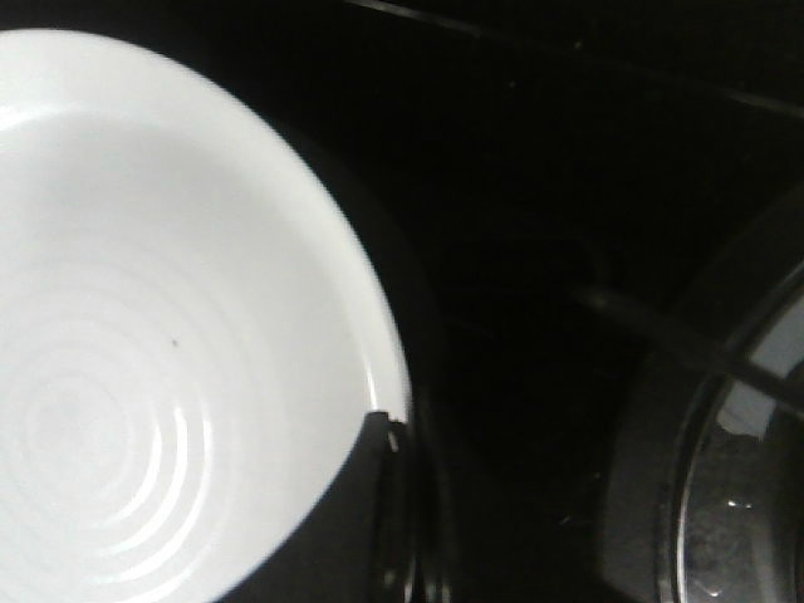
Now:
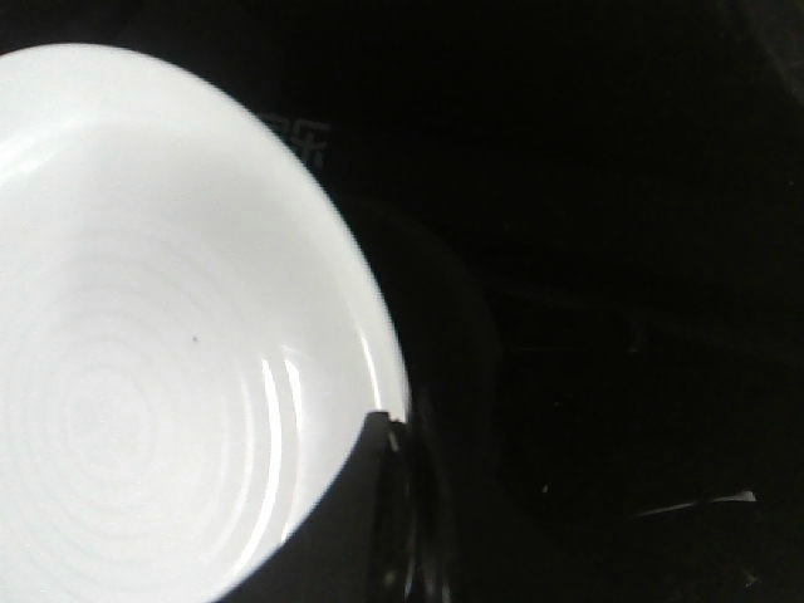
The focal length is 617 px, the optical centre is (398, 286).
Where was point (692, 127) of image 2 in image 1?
out of view
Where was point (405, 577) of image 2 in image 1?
on the gripper
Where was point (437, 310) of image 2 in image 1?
out of view
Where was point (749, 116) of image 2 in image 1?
out of view
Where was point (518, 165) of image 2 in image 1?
out of view
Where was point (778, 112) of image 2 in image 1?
out of view
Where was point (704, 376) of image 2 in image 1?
out of view
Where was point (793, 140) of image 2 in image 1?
out of view
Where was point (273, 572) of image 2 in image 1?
on the gripper
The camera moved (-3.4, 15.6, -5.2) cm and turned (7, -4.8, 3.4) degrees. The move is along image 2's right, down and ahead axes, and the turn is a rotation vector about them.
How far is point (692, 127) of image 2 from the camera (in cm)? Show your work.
In image 1: out of view, so can't triangulate
Depth ≈ 17.7 cm
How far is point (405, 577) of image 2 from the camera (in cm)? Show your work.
In image 1: it moves with the camera, so can't triangulate
Depth ≈ 7.5 cm
